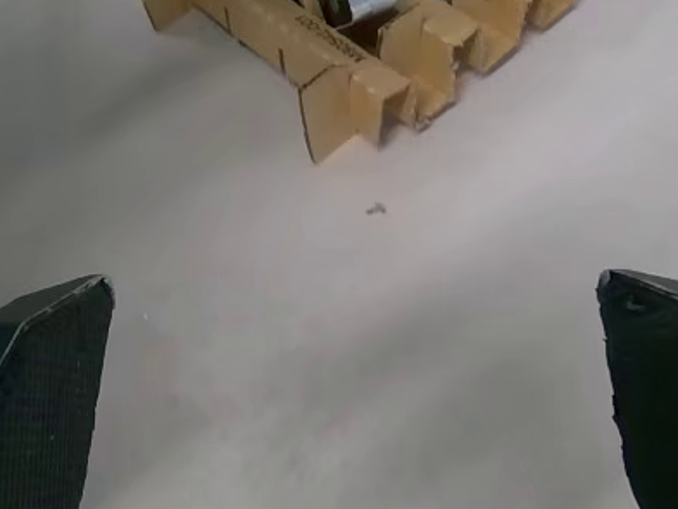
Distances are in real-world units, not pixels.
Euclidean pixel (411, 328)–pixel (447, 478): 5.9 cm
nearest to cam (pixel (156, 7)|pixel (283, 35)): pixel (283, 35)
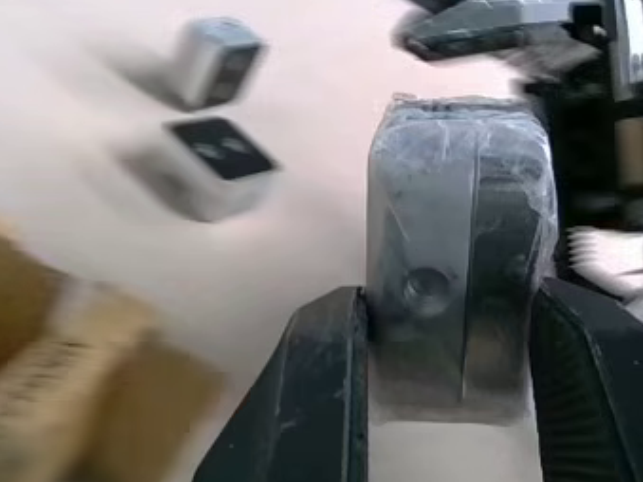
Euclidean pixel (323, 393)–pixel (606, 33): 17.3 cm
nearest to cam (pixel (207, 230)|pixel (249, 78)): pixel (207, 230)
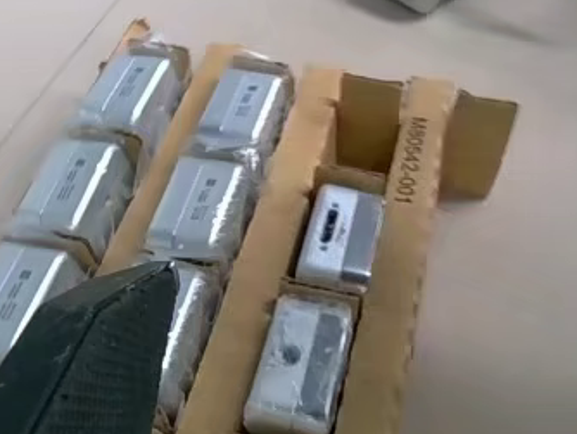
Euclidean pixel (133, 344)–pixel (406, 196): 16.3 cm
nearest to cam (pixel (133, 6)|pixel (272, 114)): pixel (272, 114)
